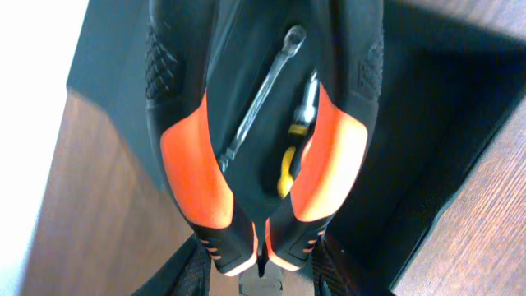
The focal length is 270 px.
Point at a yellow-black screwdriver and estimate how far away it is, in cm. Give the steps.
Position in the image: (300, 134)
Endpoints: (279, 196), (317, 78)
Span in the image = sqrt((317 - 279)^2 + (196 - 78)^2) = 124 px
Real span: about 11.7 cm
Depth = focal length * real span / span in the image = 270 * 11.7 / 124 = 25.5 cm
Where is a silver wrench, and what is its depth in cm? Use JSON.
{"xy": [297, 34], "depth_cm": 25.2}
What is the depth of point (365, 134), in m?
0.06
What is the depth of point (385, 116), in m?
0.24
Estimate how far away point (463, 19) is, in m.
0.22
